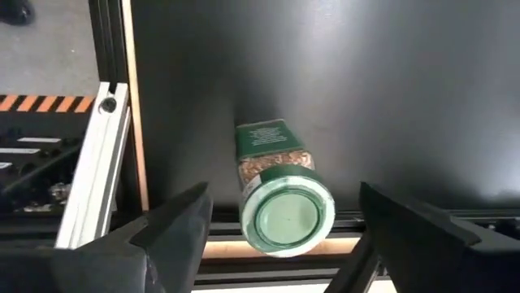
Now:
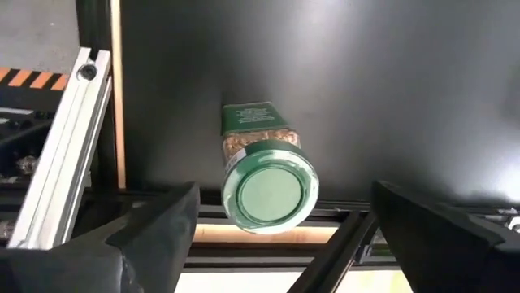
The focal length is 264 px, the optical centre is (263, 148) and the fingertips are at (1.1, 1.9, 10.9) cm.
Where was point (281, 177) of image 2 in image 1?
[297, 202]
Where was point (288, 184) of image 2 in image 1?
[304, 207]
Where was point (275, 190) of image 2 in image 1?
[292, 214]
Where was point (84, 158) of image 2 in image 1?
[111, 184]
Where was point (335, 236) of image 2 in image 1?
[358, 246]
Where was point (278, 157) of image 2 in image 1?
[292, 183]
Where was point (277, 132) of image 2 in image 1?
[290, 154]
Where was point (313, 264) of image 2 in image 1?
[338, 276]
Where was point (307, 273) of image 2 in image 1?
[333, 284]
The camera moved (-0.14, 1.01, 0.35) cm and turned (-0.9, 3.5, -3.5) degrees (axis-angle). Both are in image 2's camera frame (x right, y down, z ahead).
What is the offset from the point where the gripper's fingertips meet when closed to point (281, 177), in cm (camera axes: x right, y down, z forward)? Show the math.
Same point in image 1: (297, 202)
Lens distortion: small
Without the rotation = (297, 202) rotated by (0.9, -3.5, 3.5) degrees = (277, 199)
Shift in y = 199 − 177 = 22 px
Pixels from centre = 199 − 148 = 51 px
Depth = (focal length × move down − pixels from centre × move ahead) ÷ shift = (264 × 1.01 − 51 × 0.35) ÷ 22 = (266.64 − 17.85) ÷ 22 = 248.79 ÷ 22 = 11.3 cm
Right of the camera = (x − centre x) × depth ÷ focal length = (281 − 263) × 11.3 ÷ 264 = 0.8 cm
Down from the camera = (y − centre y) × depth ÷ focal length = (177 − 148) × 11.3 ÷ 264 = 1.2 cm
Offset = (right, down, depth) − fingertips = (0.8, 1.2, 11.3) − (1.1, 1.9, 10.9) = (-0.3, -0.7, 0.4) cm
Between the fingers? maybe
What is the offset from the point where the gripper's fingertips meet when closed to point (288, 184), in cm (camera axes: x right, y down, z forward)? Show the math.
Same point in image 1: (304, 207)
Lens distortion: small
Without the rotation = (304, 207) rotated by (0.9, -3.5, 3.5) degrees = (284, 204)
Shift in y = 204 − 184 = 20 px
Pixels from centre = 204 − 148 = 56 px
Depth = (focal length × move down − pixels from centre × move ahead) ÷ shift = (264 × 1.01 − 56 × 0.35) ÷ 20 = (266.64 − 19.6) ÷ 20 = 247.04 ÷ 20 = 12.4 cm
Right of the camera = (x − centre x) × depth ÷ focal length = (288 − 263) × 12.4 ÷ 264 = 1.2 cm
Down from the camera = (y − centre y) × depth ÷ focal length = (184 − 148) × 12.4 ÷ 264 = 1.7 cm
Offset = (right, down, depth) − fingertips = (1.2, 1.7, 12.4) − (1.1, 1.9, 10.9) = (0.1, -0.2, 1.5) cm
Between the fingers? maybe
